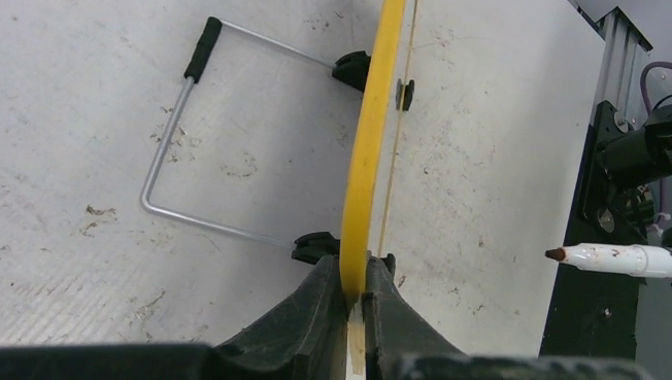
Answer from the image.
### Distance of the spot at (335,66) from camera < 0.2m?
nope

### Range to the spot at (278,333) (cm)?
8.3cm

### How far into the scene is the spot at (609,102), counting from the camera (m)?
0.565m

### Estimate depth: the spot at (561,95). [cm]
52.6cm

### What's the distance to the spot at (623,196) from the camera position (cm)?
50.7cm

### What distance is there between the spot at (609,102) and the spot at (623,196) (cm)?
13.7cm

